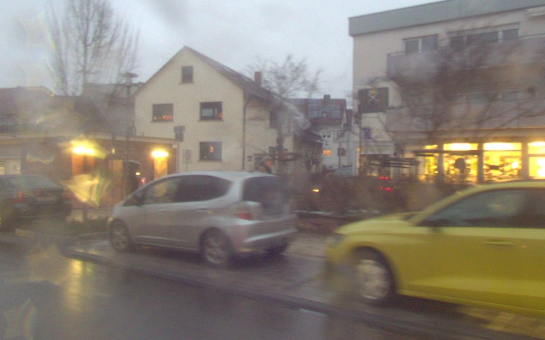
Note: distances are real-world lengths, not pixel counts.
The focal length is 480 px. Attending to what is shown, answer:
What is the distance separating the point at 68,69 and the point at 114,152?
9427mm

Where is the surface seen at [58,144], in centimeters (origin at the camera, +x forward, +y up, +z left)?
(1843, 95, 822)

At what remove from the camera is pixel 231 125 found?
3211 cm

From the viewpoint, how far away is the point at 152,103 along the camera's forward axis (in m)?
34.3

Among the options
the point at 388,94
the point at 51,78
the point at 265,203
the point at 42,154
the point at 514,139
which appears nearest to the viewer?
the point at 265,203

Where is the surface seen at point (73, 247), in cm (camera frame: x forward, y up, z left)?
(998, -156, 414)

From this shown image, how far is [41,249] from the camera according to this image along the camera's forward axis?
9811mm

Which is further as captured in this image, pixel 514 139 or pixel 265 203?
pixel 514 139

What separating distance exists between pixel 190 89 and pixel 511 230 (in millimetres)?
30374

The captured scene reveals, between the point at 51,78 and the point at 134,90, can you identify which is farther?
the point at 134,90

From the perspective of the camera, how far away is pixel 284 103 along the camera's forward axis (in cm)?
1384

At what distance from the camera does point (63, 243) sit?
32.9ft

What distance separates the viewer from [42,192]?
40.2 ft

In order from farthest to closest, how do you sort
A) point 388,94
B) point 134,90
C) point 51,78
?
point 134,90
point 388,94
point 51,78

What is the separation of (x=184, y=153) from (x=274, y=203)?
77.8 feet

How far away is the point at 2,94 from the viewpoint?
53.9 metres

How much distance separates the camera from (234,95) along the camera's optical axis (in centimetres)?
3203

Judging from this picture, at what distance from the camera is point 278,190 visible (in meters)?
7.94

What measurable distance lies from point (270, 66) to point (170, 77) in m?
21.4

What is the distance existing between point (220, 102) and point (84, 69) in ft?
70.8

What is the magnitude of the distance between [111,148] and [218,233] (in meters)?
14.0

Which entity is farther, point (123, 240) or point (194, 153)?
point (194, 153)

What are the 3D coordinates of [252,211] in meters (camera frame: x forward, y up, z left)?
(7.45, -0.62, 0.32)
